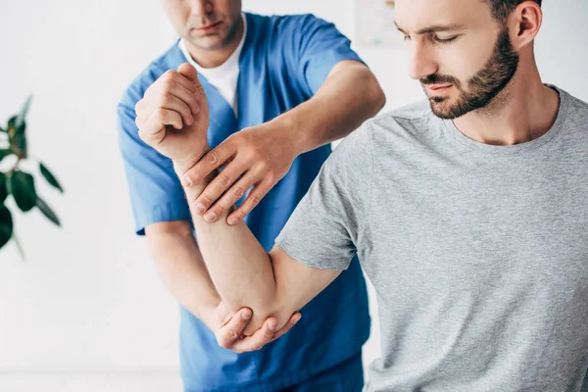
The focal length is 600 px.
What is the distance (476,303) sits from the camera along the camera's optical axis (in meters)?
1.01

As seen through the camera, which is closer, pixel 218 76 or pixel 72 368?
pixel 218 76

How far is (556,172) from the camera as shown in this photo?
100 centimetres

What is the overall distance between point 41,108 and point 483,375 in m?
2.37

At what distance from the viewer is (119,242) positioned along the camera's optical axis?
9.18 ft

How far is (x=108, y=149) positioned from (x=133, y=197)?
136cm

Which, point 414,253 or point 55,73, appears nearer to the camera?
point 414,253

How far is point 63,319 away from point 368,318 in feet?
6.34

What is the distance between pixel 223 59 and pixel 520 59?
692 millimetres

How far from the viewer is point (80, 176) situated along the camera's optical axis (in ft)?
9.06

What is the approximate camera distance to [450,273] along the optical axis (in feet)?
3.34

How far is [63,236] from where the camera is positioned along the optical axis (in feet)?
9.32

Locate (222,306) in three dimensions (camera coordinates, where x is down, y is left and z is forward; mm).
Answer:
(220, 142, 1196)

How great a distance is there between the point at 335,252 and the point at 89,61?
77.6 inches

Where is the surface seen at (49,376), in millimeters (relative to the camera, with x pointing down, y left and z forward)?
(883, 1194, 2930)

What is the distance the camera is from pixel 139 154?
4.71ft

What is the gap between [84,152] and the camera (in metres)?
2.75

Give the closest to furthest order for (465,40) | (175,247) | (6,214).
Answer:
(465,40)
(175,247)
(6,214)

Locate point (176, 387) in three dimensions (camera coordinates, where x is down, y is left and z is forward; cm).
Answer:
(90, 55, 280)

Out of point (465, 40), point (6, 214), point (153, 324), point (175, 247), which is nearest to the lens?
point (465, 40)

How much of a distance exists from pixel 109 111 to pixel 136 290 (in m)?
0.84

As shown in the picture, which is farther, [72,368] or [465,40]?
[72,368]

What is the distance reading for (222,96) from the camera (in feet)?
4.68
